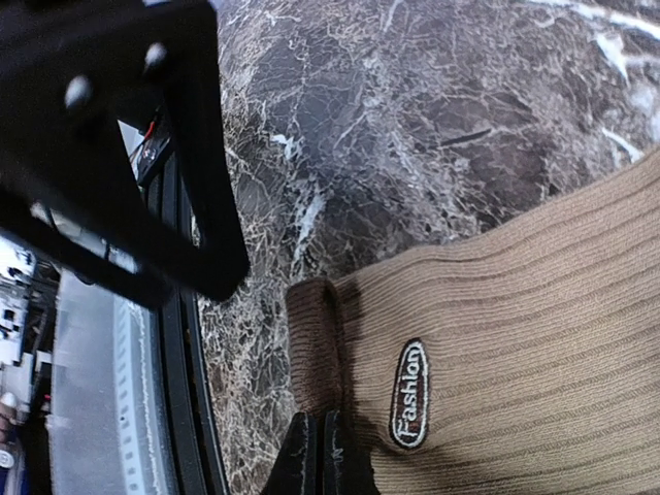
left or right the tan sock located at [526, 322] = right
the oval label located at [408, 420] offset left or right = 0.9 inches to the right
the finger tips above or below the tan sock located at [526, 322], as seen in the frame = below
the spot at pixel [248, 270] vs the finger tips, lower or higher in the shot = higher
